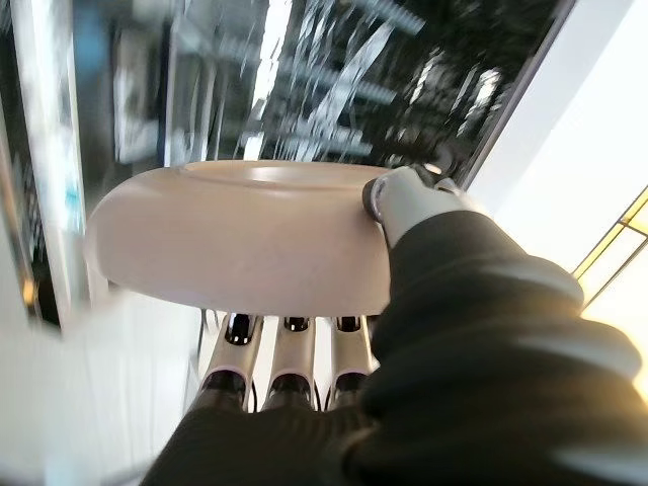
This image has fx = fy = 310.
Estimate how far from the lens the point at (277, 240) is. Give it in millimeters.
107 mm

